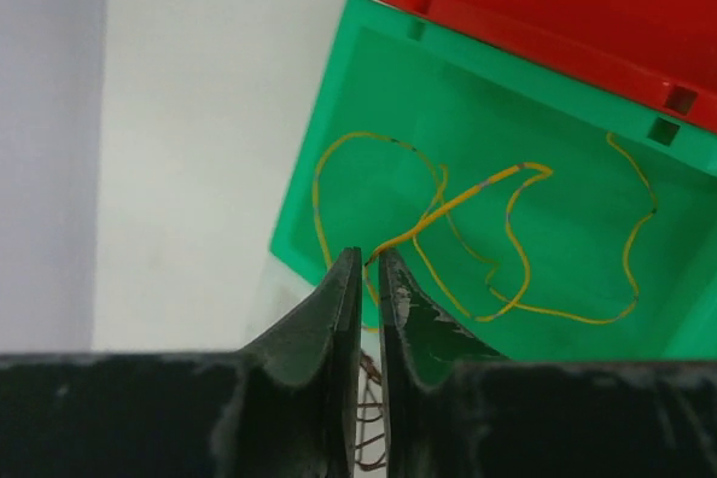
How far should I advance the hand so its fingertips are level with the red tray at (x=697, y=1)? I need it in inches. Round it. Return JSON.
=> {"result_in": 4}
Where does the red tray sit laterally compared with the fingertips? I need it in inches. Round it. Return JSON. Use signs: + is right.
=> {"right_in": 5}
